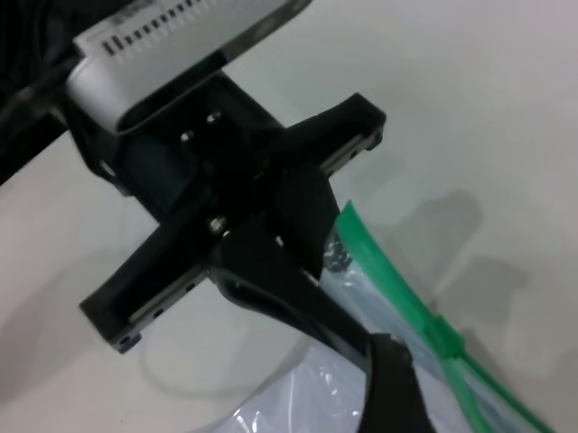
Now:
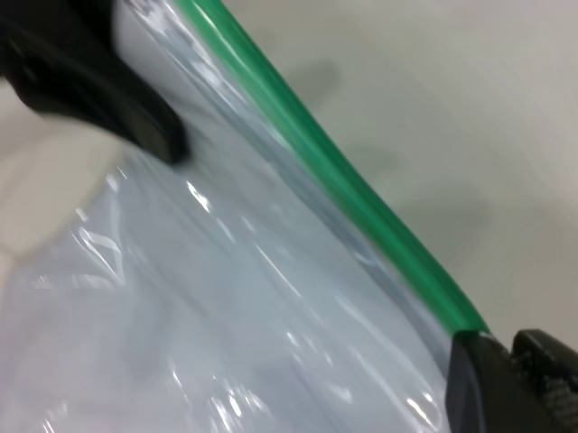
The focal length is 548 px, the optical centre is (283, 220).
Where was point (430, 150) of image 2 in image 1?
out of view
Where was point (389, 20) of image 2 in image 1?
[548, 130]
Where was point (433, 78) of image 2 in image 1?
out of view
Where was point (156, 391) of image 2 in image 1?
out of view
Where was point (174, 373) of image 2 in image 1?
out of view
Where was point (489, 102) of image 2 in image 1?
out of view
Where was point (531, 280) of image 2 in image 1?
out of view
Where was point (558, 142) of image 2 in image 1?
out of view
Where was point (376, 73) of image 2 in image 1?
[542, 186]
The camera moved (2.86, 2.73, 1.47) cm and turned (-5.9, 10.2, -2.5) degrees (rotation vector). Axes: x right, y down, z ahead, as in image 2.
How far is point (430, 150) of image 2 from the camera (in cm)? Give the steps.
Same point in image 1: out of view, so can't triangulate
Depth ≈ 20.3 cm
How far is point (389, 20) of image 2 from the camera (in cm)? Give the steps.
Same point in image 1: (548, 130)
Lens distortion: small
Corrected for the turn = (548, 130) rotated by (5.9, -10.2, 2.5) degrees = (445, 88)
Shift in y = 88 - 20 = 68 px
Pixels from centre = 88 - 220 = -132 px
Depth = (focal length × move down - pixels from centre × move ahead) / shift = (548 × 2.73 - (-132) × 1.47) / 68 = (1496.04 - (-194.04)) / 68 = 1690.08 / 68 = 24.9 cm
